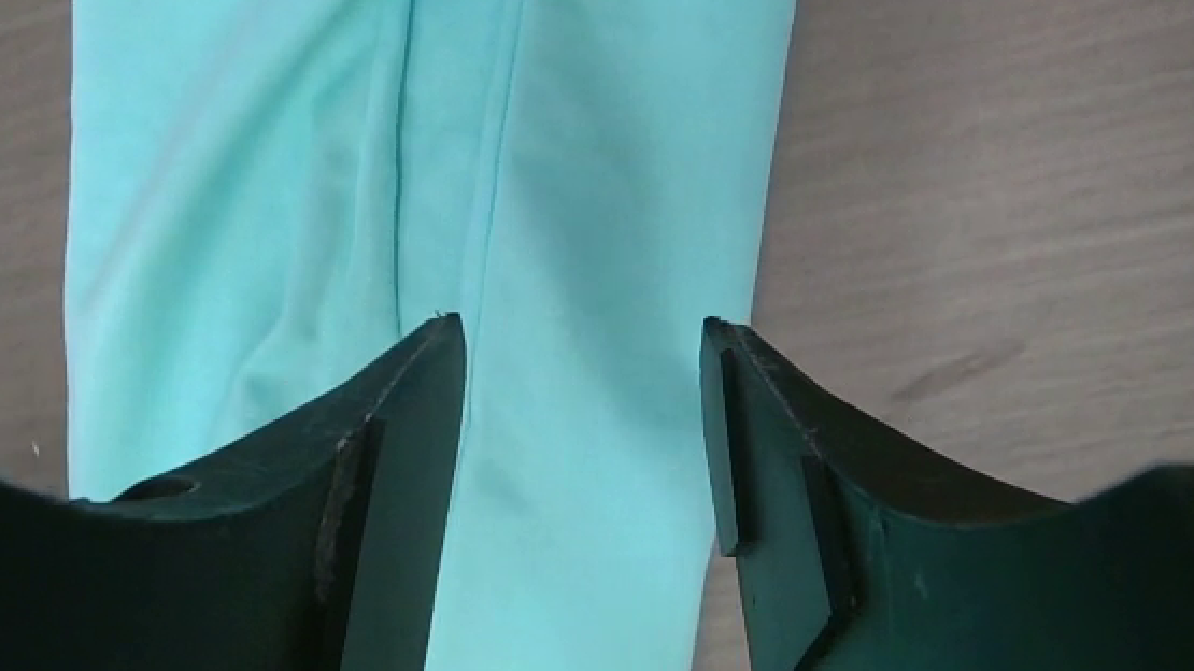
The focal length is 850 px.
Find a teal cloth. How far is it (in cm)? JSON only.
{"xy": [433, 11], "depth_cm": 24.5}
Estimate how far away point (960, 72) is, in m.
0.23
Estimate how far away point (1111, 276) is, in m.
0.23
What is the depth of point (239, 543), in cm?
5.9
